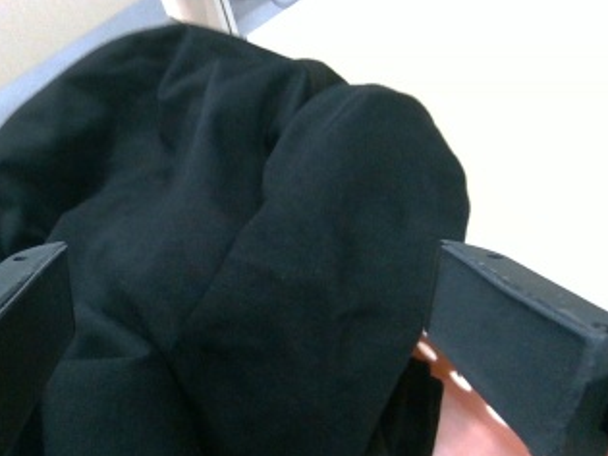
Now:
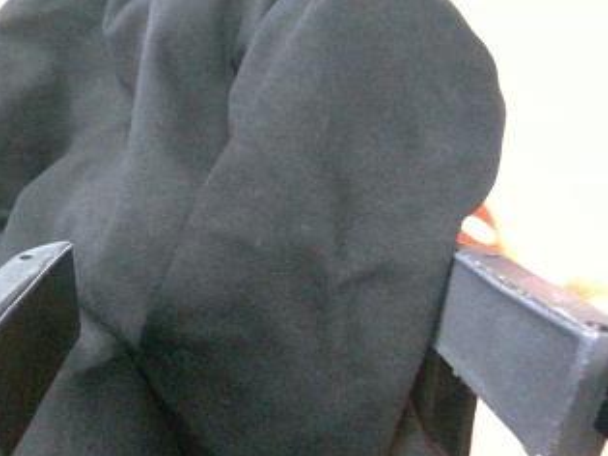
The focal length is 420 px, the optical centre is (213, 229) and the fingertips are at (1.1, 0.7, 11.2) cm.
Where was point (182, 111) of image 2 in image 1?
[225, 172]
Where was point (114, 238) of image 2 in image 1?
[157, 263]
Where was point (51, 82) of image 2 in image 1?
[102, 128]
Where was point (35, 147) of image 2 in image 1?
[80, 179]
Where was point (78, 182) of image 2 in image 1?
[116, 214]
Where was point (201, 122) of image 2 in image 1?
[238, 182]
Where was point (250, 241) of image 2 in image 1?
[277, 275]
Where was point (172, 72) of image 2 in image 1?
[222, 142]
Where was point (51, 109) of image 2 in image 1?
[97, 150]
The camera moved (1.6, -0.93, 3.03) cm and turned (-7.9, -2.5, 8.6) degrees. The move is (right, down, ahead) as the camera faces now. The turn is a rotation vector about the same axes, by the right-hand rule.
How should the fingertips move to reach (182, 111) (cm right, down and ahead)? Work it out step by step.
Match in image 1: (225, 172)
Lens distortion: small
Without the rotation = (225, 172) rotated by (7.9, 2.5, -8.6) degrees = (231, 109)
Parallax in x = 231 - 182 = 49 px
Pixels from centre = 231 - 213 = 18 px
Depth = (focal length × move right - pixels from centre × move ahead) / parallax = (420 × 1.6 - 18 × 3.03) / 49 = (672 - 54.54) / 49 = 617.46 / 49 = 12.6 cm
Right of the camera = (x - centre x) × depth / focal length = (182 - 213) × 12.6 / 420 = -0.9 cm
Down from the camera = (y - centre y) × depth / focal length = (111 - 229) × 12.6 / 420 = -3.5 cm
Offset = (right, down, depth) - fingertips = (-0.9, -3.5, 12.6) - (1.1, 0.7, 11.2) = (-2.0, -4.2, 1.4) cm
Would the fingertips close on that exact spot? no
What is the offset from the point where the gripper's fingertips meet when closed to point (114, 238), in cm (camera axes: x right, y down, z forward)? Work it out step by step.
Match in image 1: (157, 263)
Lens distortion: small
Without the rotation = (157, 263) rotated by (7.9, 2.5, -8.6) degrees = (177, 212)
Parallax in x = 177 - 114 = 63 px
Pixels from centre = 177 - 213 = -36 px
Depth = (focal length × move right - pixels from centre × move ahead) / parallax = (420 × 1.6 - (-36) × 3.03) / 63 = (672 - (-109.08)) / 63 = 781.08 / 63 = 12.4 cm
Right of the camera = (x - centre x) × depth / focal length = (114 - 213) × 12.4 / 420 = -2.9 cm
Down from the camera = (y - centre y) × depth / focal length = (238 - 229) × 12.4 / 420 = 0.3 cm
Offset = (right, down, depth) - fingertips = (-2.9, 0.3, 12.4) - (1.1, 0.7, 11.2) = (-4.0, -0.4, 1.2) cm
Would the fingertips close on that exact spot? maybe
